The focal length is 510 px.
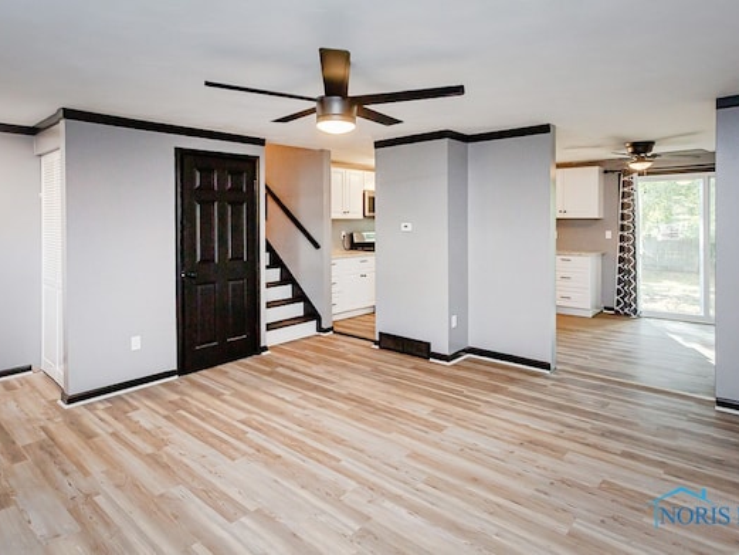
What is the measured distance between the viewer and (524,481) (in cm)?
289

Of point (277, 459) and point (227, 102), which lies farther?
point (227, 102)

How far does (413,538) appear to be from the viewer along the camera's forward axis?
2.37 meters

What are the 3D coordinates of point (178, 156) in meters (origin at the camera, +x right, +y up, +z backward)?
(-1.78, 1.12, -4.63)

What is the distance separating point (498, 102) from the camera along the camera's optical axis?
12.8 feet

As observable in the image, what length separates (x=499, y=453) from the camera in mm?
3233

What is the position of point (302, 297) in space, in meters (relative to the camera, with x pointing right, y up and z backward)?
(-0.87, -0.26, -6.56)

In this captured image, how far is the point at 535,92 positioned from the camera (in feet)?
11.9

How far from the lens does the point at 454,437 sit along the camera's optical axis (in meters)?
3.45

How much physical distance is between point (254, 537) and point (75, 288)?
8.87ft

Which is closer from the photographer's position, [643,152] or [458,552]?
[458,552]

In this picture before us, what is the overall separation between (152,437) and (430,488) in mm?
1917

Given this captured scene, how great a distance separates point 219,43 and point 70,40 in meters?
0.72

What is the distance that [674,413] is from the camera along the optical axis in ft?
12.8

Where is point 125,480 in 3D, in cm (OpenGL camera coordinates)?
(-140, -116, -284)

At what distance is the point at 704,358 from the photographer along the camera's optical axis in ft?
17.7

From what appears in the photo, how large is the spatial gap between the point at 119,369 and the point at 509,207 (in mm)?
3944

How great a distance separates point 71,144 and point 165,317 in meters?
1.65

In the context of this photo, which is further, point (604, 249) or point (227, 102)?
point (604, 249)

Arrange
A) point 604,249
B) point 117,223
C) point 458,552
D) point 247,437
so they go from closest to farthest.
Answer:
point 458,552, point 247,437, point 117,223, point 604,249

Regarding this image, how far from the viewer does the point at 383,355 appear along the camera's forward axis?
5502 mm

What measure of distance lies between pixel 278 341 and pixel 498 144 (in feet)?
10.6

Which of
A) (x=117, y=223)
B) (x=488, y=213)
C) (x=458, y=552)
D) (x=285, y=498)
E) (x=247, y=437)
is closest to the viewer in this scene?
(x=458, y=552)
